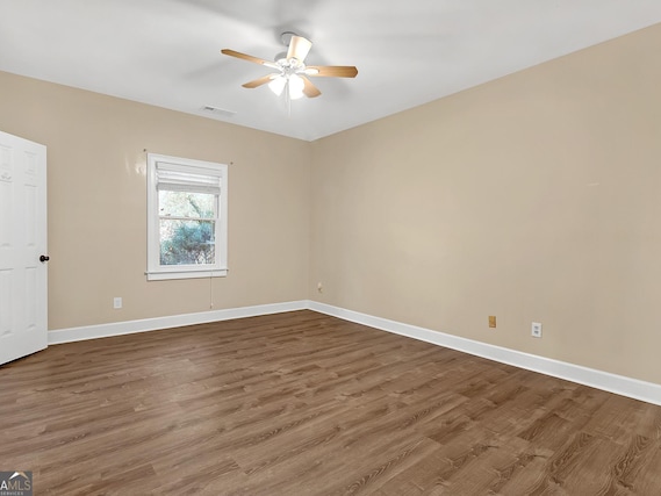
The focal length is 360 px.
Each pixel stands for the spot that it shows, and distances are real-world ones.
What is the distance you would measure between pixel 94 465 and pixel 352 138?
456 centimetres

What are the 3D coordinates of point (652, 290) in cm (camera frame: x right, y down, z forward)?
(239, 32, 269)

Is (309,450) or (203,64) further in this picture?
(203,64)

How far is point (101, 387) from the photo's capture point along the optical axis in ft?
9.19

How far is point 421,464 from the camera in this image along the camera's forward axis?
1.91 metres

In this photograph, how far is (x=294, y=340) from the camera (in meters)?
4.13

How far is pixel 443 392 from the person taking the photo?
9.21 ft

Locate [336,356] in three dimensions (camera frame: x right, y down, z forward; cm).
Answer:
(6, 108, 363)

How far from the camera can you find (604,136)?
2.90 meters

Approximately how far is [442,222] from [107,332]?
404 cm

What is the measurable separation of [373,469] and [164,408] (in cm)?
149

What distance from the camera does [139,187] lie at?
14.5 feet

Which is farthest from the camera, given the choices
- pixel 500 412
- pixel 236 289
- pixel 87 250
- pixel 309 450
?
pixel 236 289

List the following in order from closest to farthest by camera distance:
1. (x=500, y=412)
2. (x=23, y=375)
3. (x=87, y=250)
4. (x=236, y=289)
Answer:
(x=500, y=412) → (x=23, y=375) → (x=87, y=250) → (x=236, y=289)

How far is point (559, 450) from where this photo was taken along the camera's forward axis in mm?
2047

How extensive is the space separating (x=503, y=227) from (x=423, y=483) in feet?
8.39

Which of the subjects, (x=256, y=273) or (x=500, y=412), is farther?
(x=256, y=273)

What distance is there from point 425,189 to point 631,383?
2557 millimetres

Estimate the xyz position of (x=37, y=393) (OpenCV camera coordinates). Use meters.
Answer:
(-2.17, 1.07, 2.68)

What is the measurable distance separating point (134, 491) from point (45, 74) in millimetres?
4024

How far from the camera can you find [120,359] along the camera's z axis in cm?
343

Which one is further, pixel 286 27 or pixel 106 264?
pixel 106 264

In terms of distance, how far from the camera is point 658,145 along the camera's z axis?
2656 mm
